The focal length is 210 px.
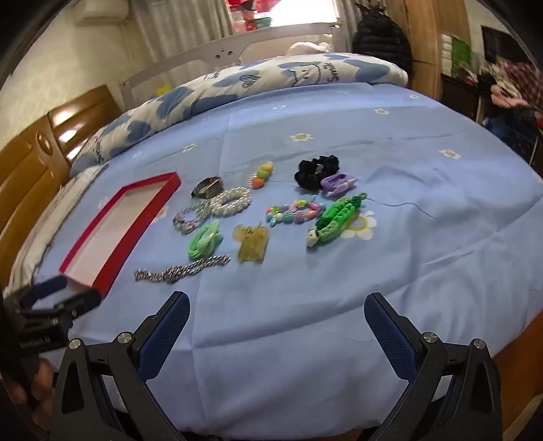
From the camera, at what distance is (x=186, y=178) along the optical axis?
406 millimetres

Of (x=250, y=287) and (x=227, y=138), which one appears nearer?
(x=250, y=287)

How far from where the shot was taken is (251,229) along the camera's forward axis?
218 millimetres

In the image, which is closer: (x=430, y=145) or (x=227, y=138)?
(x=430, y=145)

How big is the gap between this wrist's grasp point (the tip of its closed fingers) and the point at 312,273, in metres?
0.069

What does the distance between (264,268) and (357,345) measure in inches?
4.55

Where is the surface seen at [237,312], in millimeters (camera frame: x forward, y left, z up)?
(174, 34, -70)

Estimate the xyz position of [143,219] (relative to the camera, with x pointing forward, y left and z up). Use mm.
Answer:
(301, 223, 23)

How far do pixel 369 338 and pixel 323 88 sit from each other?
976 millimetres

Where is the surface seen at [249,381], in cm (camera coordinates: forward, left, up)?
(13.2, 2.1, -11.5)

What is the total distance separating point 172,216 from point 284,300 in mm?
244

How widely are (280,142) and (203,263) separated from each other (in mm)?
317

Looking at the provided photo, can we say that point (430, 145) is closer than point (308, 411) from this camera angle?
No

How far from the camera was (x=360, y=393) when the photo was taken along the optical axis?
0.362 feet

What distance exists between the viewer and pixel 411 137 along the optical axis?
1.193 feet

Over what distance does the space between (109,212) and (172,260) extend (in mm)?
326

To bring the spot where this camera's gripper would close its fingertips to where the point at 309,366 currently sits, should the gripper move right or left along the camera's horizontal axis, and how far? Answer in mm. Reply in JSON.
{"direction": "right", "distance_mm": 24}

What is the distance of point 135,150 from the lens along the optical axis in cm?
72.6

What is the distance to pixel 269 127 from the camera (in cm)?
50.6

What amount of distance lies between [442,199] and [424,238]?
0.277ft

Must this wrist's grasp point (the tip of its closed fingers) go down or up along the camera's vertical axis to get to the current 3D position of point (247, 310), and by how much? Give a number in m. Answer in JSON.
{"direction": "down", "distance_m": 0.032}

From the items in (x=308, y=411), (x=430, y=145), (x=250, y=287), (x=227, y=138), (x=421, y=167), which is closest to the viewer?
(x=308, y=411)

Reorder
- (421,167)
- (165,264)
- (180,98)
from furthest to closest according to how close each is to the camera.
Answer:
(180,98) → (421,167) → (165,264)

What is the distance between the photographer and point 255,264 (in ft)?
0.704

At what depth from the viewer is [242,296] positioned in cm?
18.7

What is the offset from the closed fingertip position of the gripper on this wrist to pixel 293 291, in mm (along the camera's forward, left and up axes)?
(51, -14, -16)

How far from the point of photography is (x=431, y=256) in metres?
0.170
